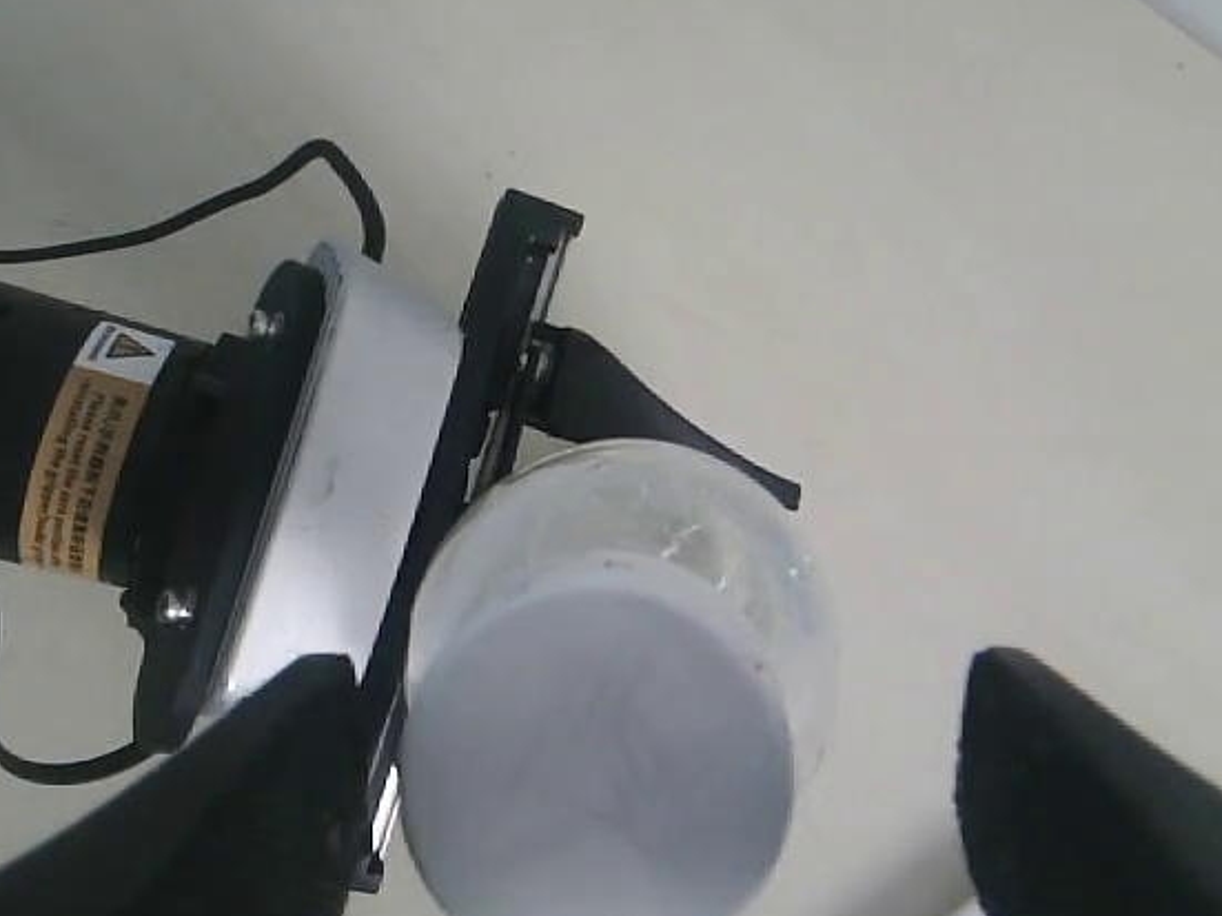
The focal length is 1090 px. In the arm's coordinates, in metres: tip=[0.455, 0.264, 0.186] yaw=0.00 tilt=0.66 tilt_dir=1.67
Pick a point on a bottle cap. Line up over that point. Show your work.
Bottle cap: at (606, 795)
Spot straight below the gripper: (668, 731)
Offset right in the image ~ -0.005 m
Offset up in the image ~ -0.006 m
Image right, in the arm's axes = (cos(yaw), sin(yaw)) = (cos(0.00), sin(0.00)) = (1.000, 0.000)
Image up, in the arm's axes = (-sin(yaw), cos(yaw)) = (0.000, 1.000)
Move = offset right * image right + offset up * image up = -0.005 * (1.000, 0.000) + (-0.006) * (0.000, 1.000) = (-0.005, -0.006) m
Goal = tip + move = (0.455, 0.264) + (-0.005, -0.006) = (0.450, 0.258) m
Length of the move = sqrt((-0.005)**2 + (-0.006)**2) = 0.008 m
Lined up to begin with (within 0.02 m)? 0.008 < 0.02, so yes
